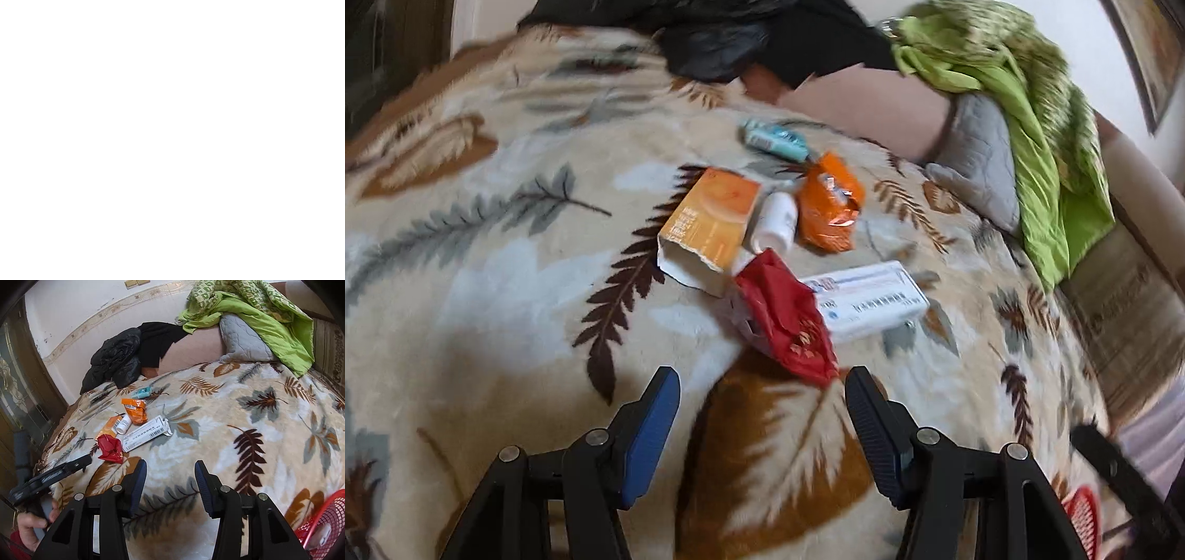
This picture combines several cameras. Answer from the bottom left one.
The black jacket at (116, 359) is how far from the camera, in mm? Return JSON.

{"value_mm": 596}

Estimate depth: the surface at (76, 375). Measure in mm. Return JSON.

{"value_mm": 899}

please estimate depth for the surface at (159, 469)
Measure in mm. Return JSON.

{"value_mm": 231}

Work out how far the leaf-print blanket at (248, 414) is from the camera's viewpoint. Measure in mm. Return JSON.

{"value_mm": 262}

